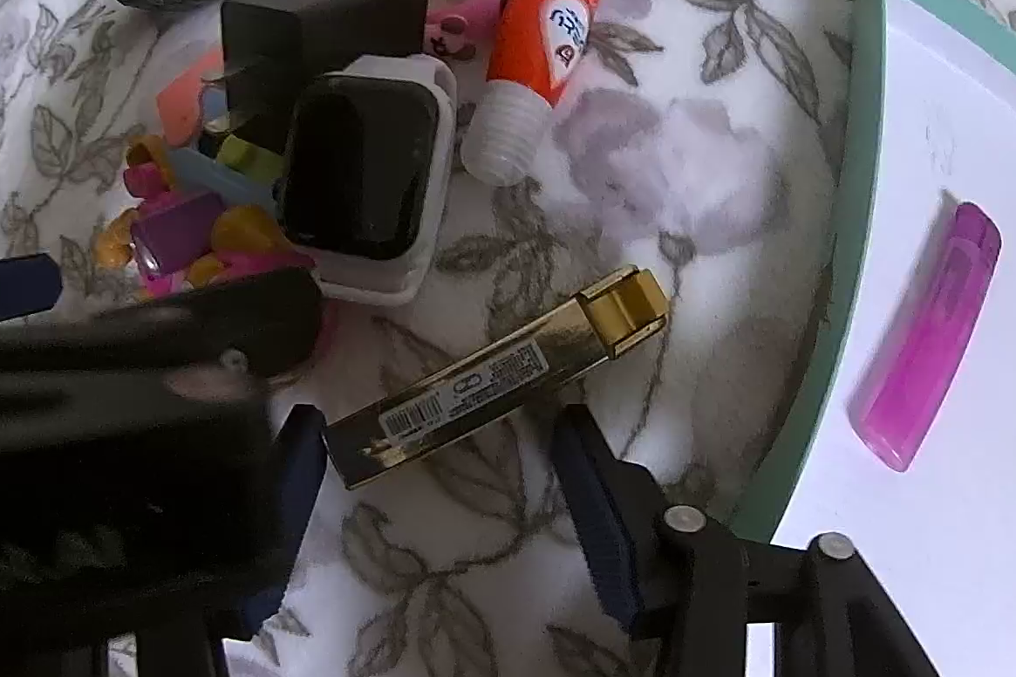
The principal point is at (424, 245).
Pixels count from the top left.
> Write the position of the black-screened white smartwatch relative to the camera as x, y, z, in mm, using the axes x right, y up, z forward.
(-14, 19, 103)
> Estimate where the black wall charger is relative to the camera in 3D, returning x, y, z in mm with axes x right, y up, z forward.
(-25, 53, 106)
